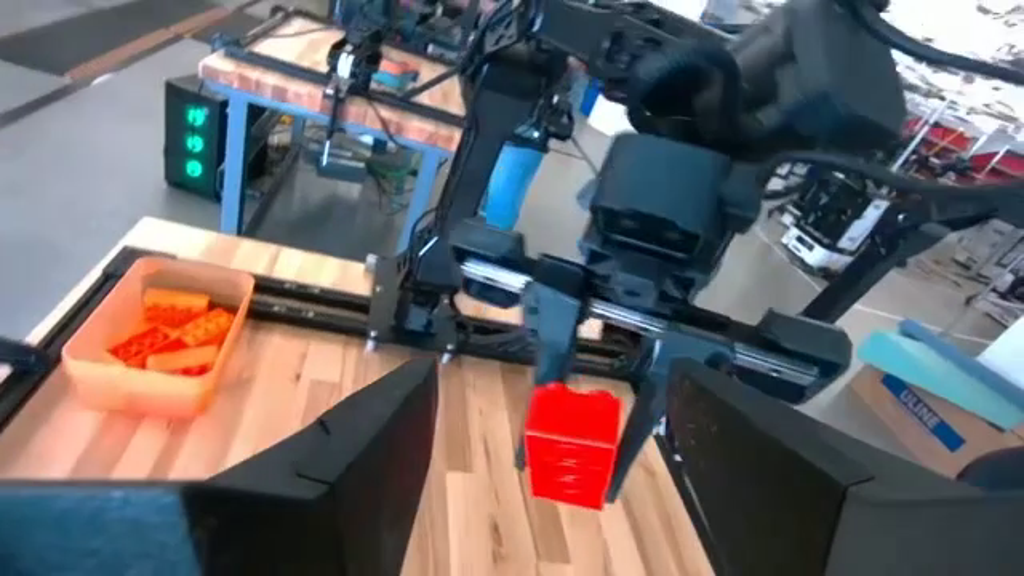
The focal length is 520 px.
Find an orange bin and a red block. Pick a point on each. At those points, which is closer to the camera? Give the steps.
Orange bin: at (148, 392), depth ~ 50.6 cm
Red block: at (570, 416), depth ~ 18.4 cm
Compare the depths: 18.4 < 50.6
Answer: red block
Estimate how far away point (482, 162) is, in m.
0.564
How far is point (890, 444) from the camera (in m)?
2.745
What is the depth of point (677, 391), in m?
0.105
